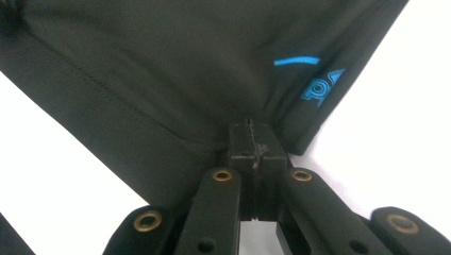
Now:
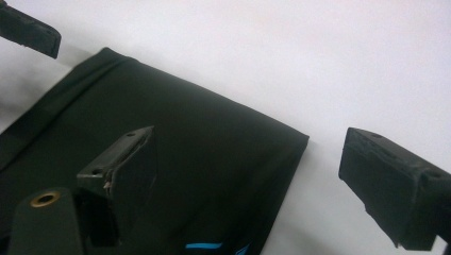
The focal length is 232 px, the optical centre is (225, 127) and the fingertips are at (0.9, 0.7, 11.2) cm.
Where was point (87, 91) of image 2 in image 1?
out of view
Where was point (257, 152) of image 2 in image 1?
out of view
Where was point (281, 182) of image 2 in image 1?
[394, 1]
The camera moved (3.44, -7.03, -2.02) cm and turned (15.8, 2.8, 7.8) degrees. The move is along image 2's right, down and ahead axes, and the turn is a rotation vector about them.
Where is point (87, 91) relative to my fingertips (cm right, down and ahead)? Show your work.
Match in image 1: out of view, so can't triangulate
Depth: about 17.9 cm
Right of the camera = (x - centre x) * depth / focal length = (87 - 225) * 17.9 / 232 = -10.6 cm
Down from the camera = (y - centre y) * depth / focal length = (91 - 127) * 17.9 / 232 = -2.8 cm
Offset = (right, down, depth) - fingertips = (-10.6, -2.8, 17.9) - (0.9, 0.7, 11.2) = (-11.5, -3.5, 6.7) cm
Would closing now pinch that exact spot? no
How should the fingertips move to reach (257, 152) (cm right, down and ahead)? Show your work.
Match in image 1: out of view, so can't triangulate
Depth: about 16.2 cm
Right of the camera = (x - centre x) * depth / focal length = (257 - 225) * 16.2 / 232 = 2.2 cm
Down from the camera = (y - centre y) * depth / focal length = (152 - 127) * 16.2 / 232 = 1.7 cm
Offset = (right, down, depth) - fingertips = (2.2, 1.7, 16.2) - (0.9, 0.7, 11.2) = (1.3, 1.0, 5.0) cm
Would closing now pinch that exact spot? no
